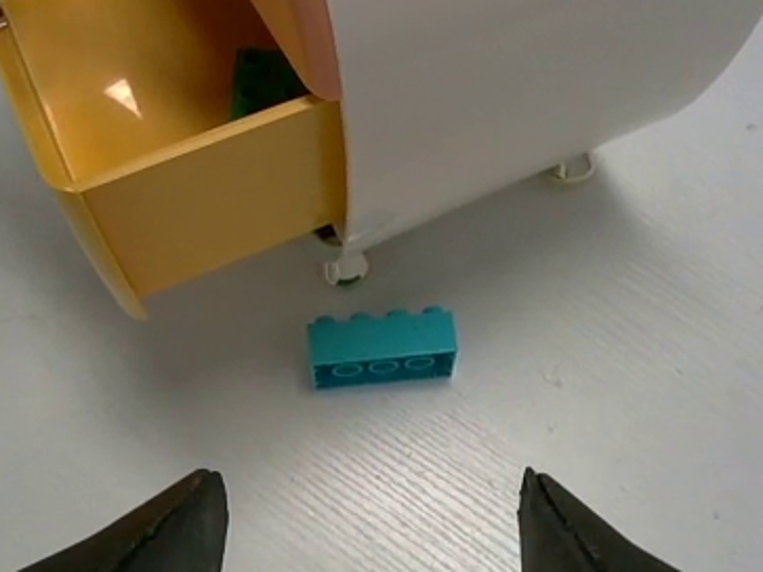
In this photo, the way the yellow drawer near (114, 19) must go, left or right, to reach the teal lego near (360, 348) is right.
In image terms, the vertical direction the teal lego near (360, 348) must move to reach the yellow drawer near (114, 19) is up.
